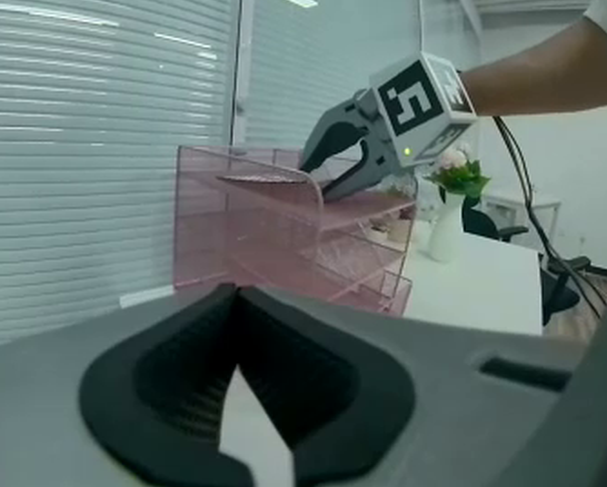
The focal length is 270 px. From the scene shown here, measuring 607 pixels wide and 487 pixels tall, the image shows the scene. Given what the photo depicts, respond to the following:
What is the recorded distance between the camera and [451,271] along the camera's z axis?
771 millimetres

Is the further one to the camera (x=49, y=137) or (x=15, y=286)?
(x=15, y=286)

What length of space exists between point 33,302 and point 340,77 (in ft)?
3.106

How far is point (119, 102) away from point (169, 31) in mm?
169

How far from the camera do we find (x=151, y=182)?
17.37 inches

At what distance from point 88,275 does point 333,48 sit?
33.52 inches

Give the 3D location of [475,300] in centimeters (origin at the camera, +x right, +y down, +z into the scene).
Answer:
(39.6, 14.7, 63.6)

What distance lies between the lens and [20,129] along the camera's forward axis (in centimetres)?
24.6

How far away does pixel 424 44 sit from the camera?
1.200m

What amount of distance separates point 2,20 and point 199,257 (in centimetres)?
48.9

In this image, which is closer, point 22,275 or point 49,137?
point 49,137

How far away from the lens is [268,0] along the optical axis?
47.0 centimetres

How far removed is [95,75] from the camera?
296mm

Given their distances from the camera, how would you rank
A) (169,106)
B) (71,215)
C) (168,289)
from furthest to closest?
1. (168,289)
2. (169,106)
3. (71,215)

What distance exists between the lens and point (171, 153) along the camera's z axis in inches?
17.68

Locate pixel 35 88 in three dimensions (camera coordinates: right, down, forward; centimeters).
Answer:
(-39.4, -20.6, 23.7)

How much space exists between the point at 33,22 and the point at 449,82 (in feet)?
1.827

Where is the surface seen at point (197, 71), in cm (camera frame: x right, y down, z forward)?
(-19.6, -32.2, 42.2)

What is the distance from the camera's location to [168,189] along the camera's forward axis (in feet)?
1.540

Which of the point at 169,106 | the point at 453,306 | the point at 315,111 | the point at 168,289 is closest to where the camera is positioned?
the point at 169,106

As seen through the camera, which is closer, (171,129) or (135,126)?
(135,126)

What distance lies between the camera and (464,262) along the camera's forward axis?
83.8cm

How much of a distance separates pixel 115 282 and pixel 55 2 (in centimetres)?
51.0
